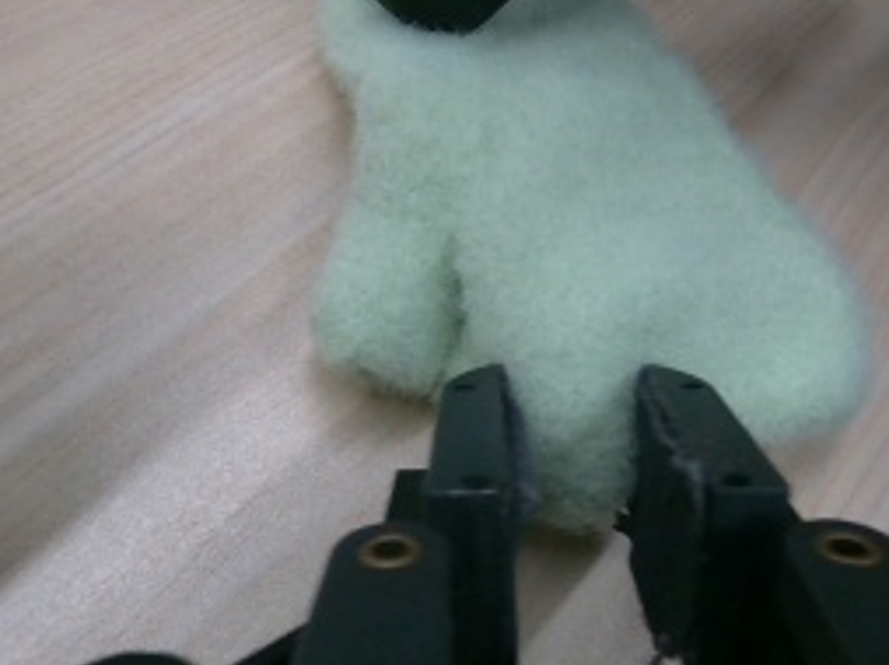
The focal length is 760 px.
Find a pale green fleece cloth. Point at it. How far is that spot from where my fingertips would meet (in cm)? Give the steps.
Where the fingertips would meet: pixel (575, 425), depth: about 11.4 cm
Pale green fleece cloth: pixel (575, 243), depth: about 11.0 cm
Forward = object depth - fingertip depth = 11.0 - 11.4 = -0.4 cm
Right of the fingertips: about 0.0 cm
Down from the fingertips: about -2.6 cm
Distance = sqrt(forward^2 + right^2 + down^2) = sqrt((-0.4)^2 + 0.0^2 + (-2.6)^2) = 2.6 cm
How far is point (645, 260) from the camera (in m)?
0.10
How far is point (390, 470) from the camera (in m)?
0.11
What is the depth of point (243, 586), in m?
0.10
